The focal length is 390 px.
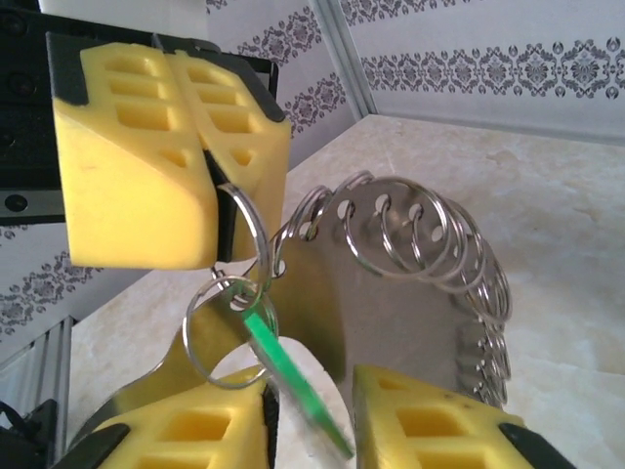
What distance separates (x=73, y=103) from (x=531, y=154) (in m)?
0.533

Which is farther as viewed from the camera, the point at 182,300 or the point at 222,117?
the point at 182,300

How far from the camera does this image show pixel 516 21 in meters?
0.481

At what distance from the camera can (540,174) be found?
0.454 m

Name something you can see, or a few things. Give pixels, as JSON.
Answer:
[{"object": "green key", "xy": [288, 376]}]

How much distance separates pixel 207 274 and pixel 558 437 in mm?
490

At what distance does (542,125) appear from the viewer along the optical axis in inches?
21.17

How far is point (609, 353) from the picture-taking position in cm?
28.0

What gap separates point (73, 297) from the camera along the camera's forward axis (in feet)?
2.281

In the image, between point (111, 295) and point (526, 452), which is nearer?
point (526, 452)

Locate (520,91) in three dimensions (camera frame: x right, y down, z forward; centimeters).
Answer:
(29.2, -20.7, 53.6)

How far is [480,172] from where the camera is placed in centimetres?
50.5

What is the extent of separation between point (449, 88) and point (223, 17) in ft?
1.346

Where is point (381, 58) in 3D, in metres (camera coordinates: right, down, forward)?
(0.131, -0.344, 0.728)

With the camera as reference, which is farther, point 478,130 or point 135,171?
point 478,130

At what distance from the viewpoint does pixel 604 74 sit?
0.437 m

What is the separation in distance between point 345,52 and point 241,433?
2.726ft

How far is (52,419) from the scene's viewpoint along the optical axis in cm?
48.7
